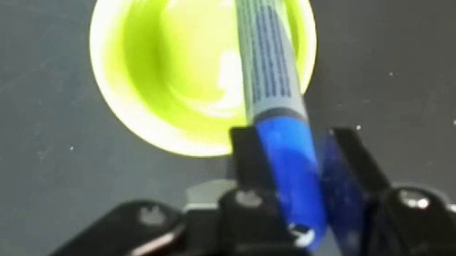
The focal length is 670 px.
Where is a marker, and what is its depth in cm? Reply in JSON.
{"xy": [276, 112], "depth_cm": 18.7}
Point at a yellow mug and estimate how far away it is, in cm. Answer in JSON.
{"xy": [166, 58], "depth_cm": 34.8}
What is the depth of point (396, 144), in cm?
33.5
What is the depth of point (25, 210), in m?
0.378
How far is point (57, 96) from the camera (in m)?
0.368
